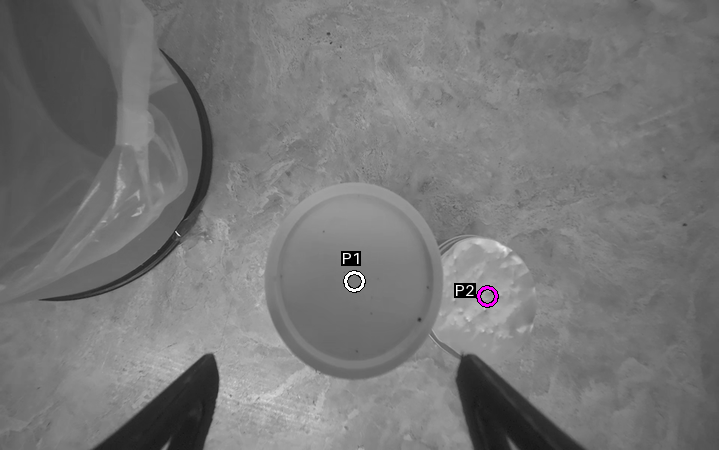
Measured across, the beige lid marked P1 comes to 79mm.
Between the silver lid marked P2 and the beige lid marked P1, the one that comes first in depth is the beige lid.
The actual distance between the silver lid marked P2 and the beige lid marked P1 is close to 121mm.
